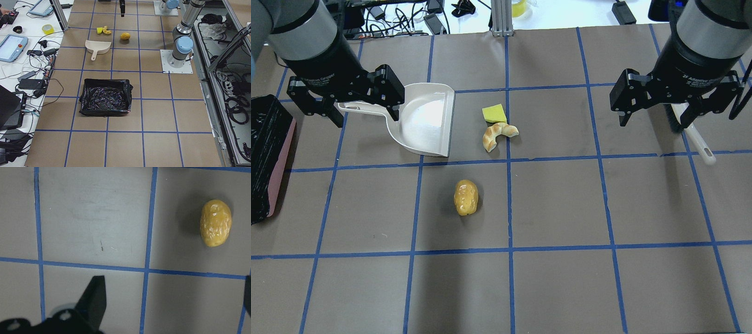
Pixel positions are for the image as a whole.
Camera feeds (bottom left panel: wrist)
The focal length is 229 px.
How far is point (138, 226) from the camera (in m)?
0.481
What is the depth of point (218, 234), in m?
0.436
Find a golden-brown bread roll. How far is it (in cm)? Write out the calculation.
Pixel: (215, 223)
Edges: (215, 199), (215, 246)
Size in the image = 246 - 199 = 47 px
Actual size ≈ 9.2 cm
Distance from the camera = focal length · actual size / size in the image = 229 · 9.2 / 47 = 44.8 cm
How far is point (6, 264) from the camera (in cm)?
49.4
